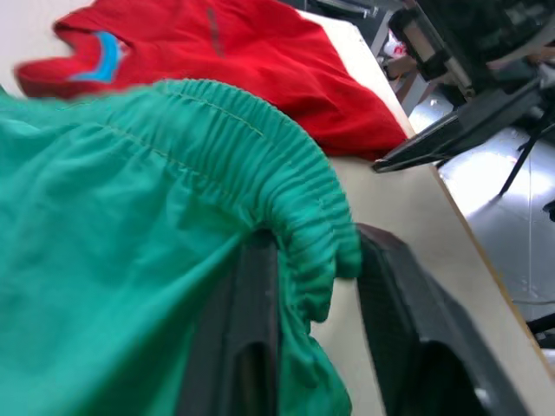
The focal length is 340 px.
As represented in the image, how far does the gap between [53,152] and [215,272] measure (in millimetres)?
63

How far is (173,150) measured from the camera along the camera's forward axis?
0.096m

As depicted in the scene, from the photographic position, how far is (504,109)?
0.497 feet

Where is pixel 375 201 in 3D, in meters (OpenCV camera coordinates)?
(0.056, -0.003, 0.197)

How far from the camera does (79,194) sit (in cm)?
10.0

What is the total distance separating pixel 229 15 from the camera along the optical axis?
0.314 meters

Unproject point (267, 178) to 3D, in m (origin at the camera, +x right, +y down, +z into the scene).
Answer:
(-0.002, -0.007, 0.089)

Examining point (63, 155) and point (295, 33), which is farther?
point (295, 33)

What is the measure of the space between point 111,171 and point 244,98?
4.4cm

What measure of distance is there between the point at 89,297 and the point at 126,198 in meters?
0.030

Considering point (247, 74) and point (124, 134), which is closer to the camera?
point (124, 134)

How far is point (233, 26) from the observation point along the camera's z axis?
304mm

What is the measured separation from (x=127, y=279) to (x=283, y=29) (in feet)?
1.003

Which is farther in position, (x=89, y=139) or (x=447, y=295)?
(x=89, y=139)

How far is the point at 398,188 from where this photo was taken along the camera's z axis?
21.3 cm

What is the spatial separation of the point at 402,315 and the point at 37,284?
9.6 centimetres

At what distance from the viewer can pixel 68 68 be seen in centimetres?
20.1

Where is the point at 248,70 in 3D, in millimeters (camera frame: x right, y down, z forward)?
(-20, -95, 238)

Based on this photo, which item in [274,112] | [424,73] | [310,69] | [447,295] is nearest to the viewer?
[447,295]

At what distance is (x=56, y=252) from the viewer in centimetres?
9.8

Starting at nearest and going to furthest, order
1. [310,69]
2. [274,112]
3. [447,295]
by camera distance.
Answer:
[447,295] < [274,112] < [310,69]

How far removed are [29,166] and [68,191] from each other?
18 millimetres

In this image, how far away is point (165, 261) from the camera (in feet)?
0.316
